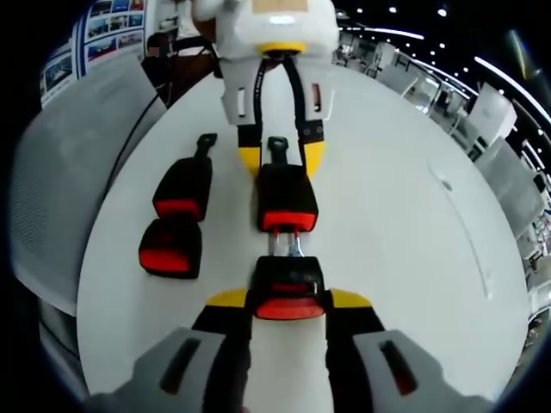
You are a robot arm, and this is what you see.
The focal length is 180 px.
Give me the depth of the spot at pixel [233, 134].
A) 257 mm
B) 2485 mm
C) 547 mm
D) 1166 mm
A) 257 mm
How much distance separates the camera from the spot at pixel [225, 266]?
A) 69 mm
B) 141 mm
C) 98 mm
B) 141 mm
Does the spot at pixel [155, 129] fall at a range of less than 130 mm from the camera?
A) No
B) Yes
A) No
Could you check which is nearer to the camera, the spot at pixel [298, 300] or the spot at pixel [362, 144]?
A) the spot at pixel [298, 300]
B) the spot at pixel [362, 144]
A) the spot at pixel [298, 300]
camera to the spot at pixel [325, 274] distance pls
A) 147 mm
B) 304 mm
A) 147 mm
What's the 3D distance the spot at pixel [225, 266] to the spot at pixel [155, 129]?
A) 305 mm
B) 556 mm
A) 305 mm
